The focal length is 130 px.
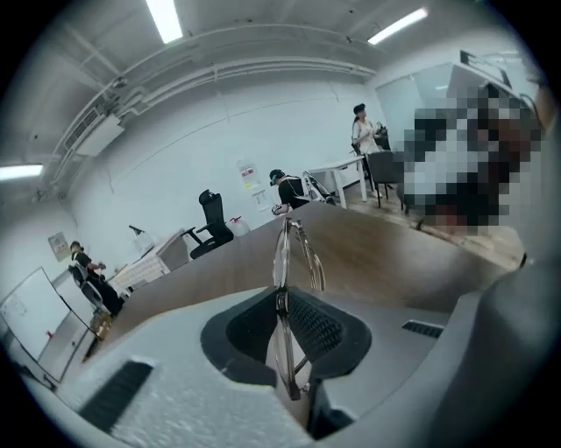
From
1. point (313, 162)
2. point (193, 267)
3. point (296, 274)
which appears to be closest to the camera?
point (296, 274)

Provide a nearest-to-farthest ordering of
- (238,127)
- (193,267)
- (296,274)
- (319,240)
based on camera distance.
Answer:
(296,274)
(319,240)
(193,267)
(238,127)

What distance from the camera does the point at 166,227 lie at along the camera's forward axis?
6.351 feet

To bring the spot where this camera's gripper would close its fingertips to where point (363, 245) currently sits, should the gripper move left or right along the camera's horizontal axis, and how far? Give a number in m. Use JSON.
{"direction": "right", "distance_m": 0.192}

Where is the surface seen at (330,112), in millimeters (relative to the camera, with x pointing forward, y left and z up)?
(2291, -1090, 2370)

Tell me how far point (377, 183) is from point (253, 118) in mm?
2212

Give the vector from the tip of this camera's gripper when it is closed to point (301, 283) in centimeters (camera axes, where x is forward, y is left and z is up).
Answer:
(15.2, -3.7, -7.8)

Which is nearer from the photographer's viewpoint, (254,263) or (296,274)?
(296,274)

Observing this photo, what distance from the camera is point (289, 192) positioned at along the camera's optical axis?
1.50 meters

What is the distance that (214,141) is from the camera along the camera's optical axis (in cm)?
187.2

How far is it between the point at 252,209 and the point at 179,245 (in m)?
1.50

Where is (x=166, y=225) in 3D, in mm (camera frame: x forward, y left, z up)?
(1934, 2010, -68)

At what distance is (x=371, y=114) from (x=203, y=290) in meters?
4.53

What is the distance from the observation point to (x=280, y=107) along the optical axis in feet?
6.63

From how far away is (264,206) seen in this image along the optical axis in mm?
2214

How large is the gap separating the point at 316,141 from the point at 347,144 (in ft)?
2.76

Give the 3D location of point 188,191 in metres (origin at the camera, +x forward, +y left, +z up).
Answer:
(1.934, 1.546, 0.510)

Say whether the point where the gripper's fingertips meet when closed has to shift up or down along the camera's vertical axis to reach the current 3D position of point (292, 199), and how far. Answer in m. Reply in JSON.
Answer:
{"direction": "up", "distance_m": 0.317}

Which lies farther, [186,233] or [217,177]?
[217,177]

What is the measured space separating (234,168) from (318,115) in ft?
6.62

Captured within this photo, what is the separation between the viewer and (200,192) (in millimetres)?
1997

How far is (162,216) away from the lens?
6.165 feet

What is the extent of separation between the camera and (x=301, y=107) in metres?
2.12

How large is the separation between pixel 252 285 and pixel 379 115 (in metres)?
4.70

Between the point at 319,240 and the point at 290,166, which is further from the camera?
the point at 290,166

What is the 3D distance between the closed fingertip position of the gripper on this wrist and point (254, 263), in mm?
298

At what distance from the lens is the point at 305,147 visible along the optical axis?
2.32 meters
